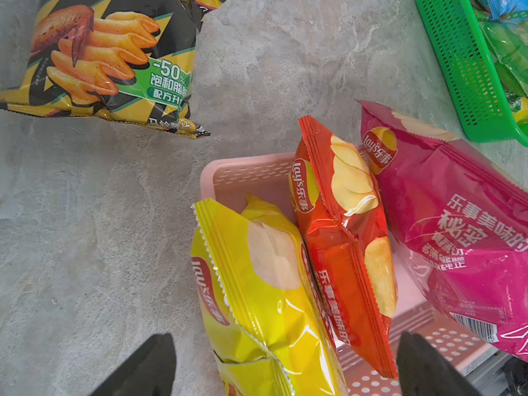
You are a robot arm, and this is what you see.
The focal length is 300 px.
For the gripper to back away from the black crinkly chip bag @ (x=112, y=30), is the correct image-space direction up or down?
Down.

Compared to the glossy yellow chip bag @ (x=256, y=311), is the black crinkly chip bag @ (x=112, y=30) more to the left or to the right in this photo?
Left.

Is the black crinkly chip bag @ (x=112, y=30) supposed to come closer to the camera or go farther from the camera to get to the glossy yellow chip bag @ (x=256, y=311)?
Closer.

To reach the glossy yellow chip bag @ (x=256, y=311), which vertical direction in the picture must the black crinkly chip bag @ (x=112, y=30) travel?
Down.

